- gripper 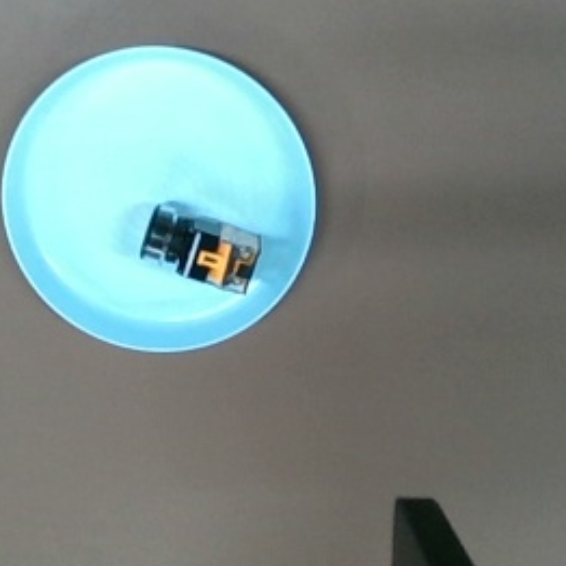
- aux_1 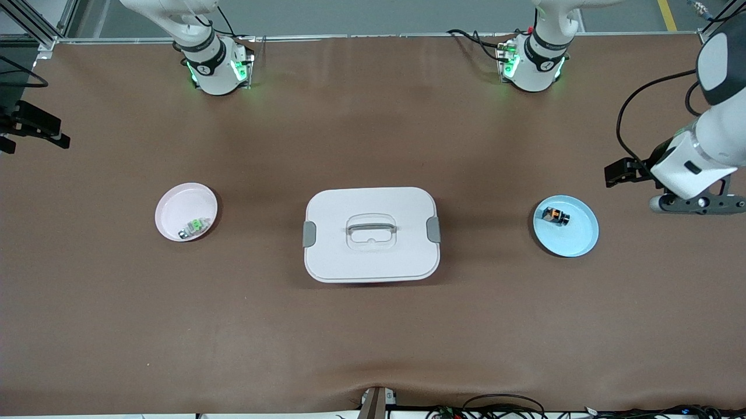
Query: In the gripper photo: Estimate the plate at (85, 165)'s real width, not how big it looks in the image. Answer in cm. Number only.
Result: 18.6
